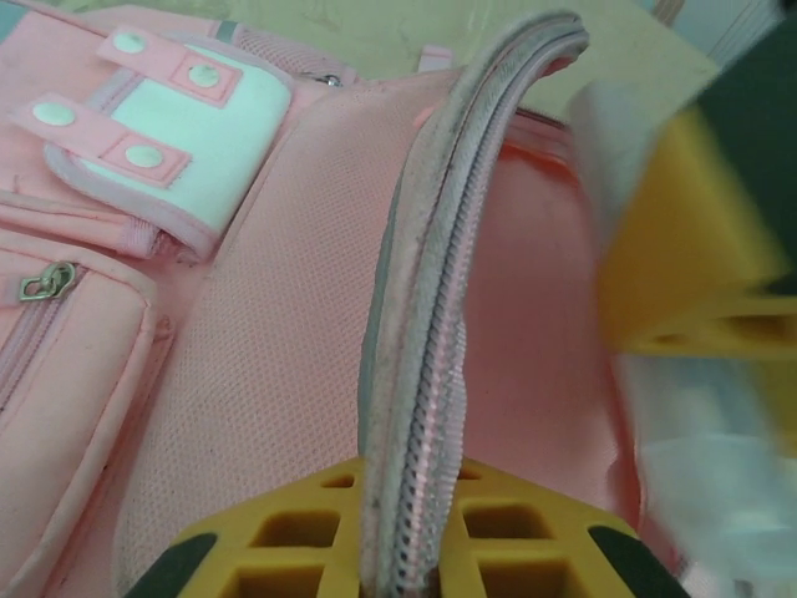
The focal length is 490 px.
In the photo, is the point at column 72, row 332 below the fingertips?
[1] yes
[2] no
[2] no
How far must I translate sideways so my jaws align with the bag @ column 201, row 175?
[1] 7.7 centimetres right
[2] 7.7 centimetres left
[2] 7.7 centimetres left
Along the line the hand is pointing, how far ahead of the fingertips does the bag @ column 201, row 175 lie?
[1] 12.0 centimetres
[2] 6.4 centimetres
[1] 12.0 centimetres
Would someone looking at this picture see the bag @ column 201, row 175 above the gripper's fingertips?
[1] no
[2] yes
[2] yes
